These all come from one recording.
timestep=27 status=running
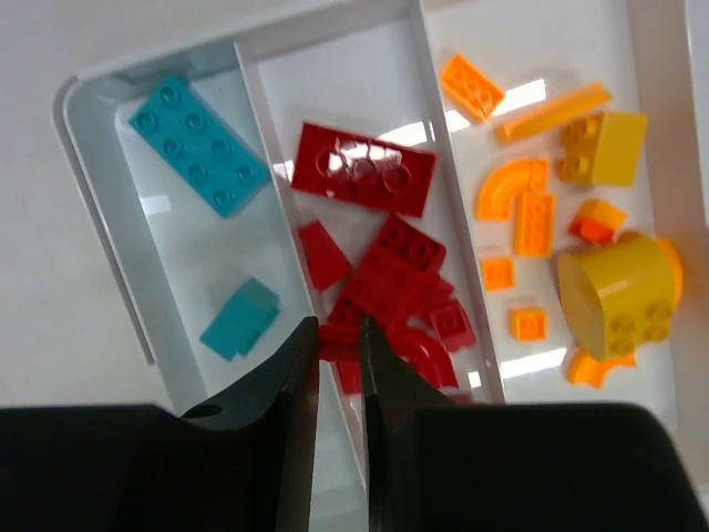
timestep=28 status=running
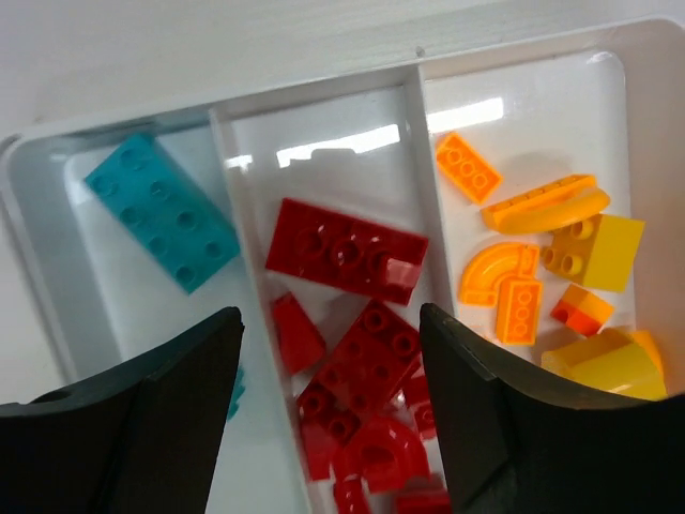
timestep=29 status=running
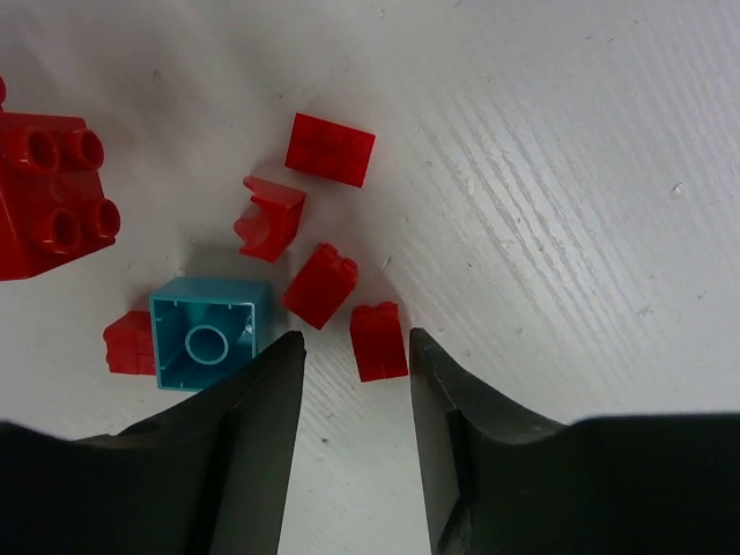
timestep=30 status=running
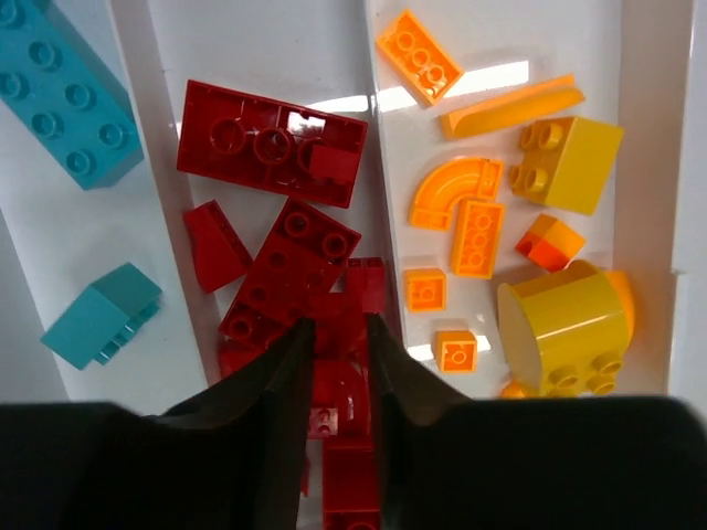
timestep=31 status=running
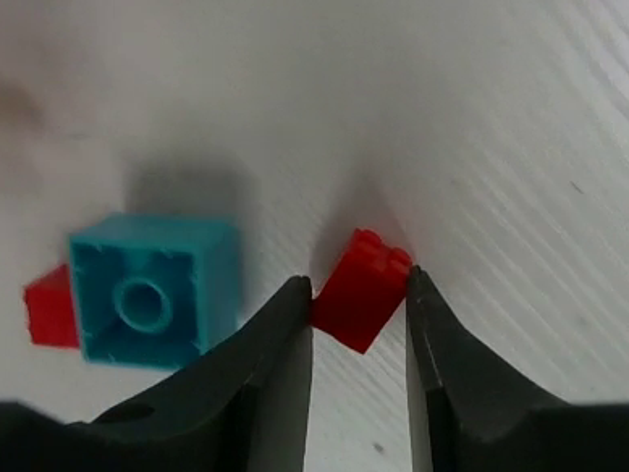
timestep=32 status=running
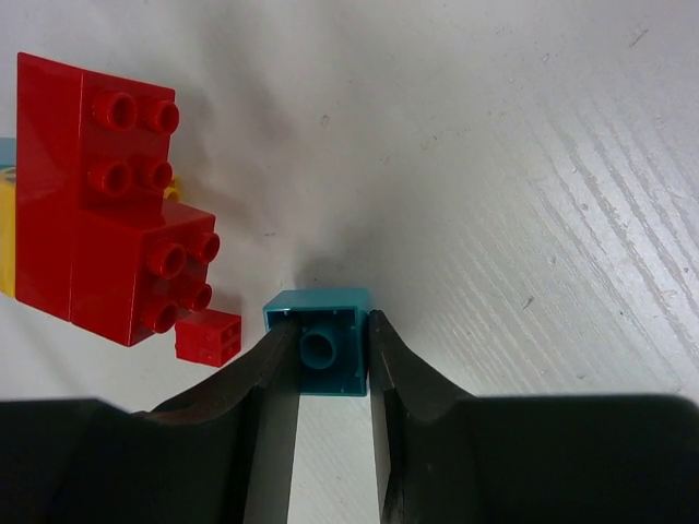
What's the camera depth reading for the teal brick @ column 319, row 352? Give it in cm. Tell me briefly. Depth: 14.0 cm.
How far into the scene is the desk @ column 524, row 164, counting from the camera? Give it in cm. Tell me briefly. Roughly 12.9 cm from the viewpoint.
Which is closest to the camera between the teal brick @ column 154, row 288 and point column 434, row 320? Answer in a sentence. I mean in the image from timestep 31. Point column 434, row 320 is nearer.
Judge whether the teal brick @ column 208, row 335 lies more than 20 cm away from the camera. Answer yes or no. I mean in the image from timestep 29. No.
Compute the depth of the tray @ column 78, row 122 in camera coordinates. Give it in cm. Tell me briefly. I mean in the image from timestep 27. Estimated at 19.1 cm.
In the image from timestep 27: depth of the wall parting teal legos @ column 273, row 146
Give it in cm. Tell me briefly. 20.8 cm from the camera.
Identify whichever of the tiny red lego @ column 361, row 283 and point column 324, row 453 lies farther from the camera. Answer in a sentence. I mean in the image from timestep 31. Point column 324, row 453 is the more distant one.
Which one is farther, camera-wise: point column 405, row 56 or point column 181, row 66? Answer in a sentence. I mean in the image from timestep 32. Point column 181, row 66 is more distant.
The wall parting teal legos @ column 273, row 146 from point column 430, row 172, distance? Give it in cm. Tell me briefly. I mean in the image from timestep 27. Best guess: 7.5 cm.
